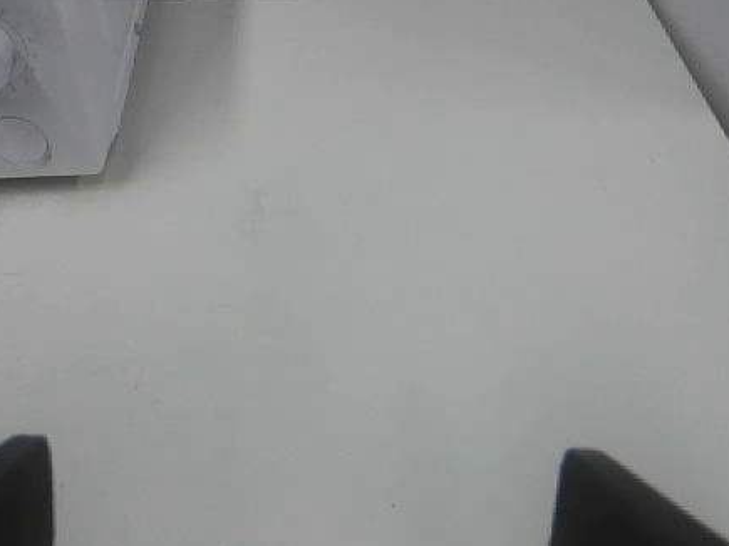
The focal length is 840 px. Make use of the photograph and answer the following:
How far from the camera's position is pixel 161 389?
421mm

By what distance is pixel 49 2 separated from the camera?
43.3cm

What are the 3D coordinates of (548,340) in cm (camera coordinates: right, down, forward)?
(9.5, 3.5, 44.1)

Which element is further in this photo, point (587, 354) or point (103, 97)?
point (103, 97)

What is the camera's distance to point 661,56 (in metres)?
0.620

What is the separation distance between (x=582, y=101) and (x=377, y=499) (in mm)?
335

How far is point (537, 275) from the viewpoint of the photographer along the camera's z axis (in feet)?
1.553

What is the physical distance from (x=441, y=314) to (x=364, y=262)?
57 mm

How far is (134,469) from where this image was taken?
38.9 cm

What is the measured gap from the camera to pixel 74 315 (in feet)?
1.495

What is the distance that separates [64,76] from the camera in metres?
0.466

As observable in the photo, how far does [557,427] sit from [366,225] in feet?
0.553

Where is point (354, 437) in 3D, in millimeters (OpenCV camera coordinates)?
(-5, 79, 400)

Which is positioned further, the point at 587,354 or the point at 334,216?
the point at 334,216

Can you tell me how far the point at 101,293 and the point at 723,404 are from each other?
32.8 cm

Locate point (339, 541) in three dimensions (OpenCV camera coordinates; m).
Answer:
(-0.011, 0.117, 0.364)

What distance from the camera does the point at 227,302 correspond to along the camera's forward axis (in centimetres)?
46.1

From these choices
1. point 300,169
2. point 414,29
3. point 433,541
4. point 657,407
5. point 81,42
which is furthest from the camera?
point 414,29

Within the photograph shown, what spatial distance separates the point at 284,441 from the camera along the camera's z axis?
0.398 meters

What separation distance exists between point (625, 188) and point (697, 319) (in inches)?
4.16

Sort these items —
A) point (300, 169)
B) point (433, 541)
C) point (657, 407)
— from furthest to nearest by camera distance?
1. point (300, 169)
2. point (657, 407)
3. point (433, 541)

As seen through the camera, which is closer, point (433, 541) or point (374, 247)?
point (433, 541)

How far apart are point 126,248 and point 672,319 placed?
1.008 feet
